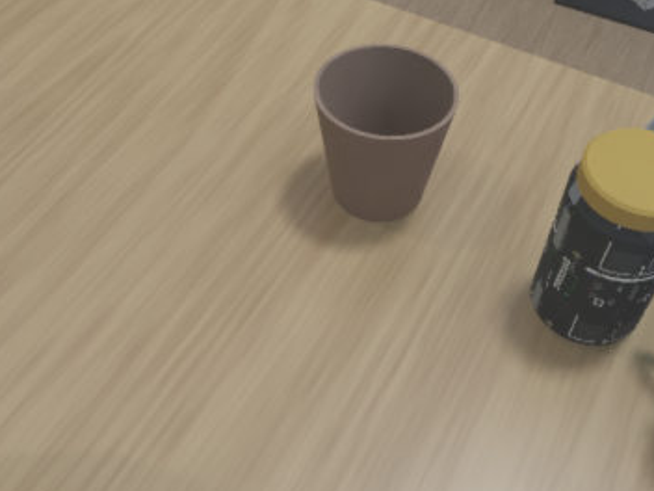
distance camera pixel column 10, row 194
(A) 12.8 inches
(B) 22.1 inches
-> (B) 22.1 inches
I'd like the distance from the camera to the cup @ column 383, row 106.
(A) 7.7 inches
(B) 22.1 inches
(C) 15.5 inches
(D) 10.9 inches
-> (B) 22.1 inches
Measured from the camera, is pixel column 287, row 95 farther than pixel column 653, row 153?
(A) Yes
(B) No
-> (A) Yes
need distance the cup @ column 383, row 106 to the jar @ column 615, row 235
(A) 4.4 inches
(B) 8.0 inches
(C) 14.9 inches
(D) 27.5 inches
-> (B) 8.0 inches
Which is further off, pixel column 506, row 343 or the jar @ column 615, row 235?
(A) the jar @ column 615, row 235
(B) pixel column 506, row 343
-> (B) pixel column 506, row 343
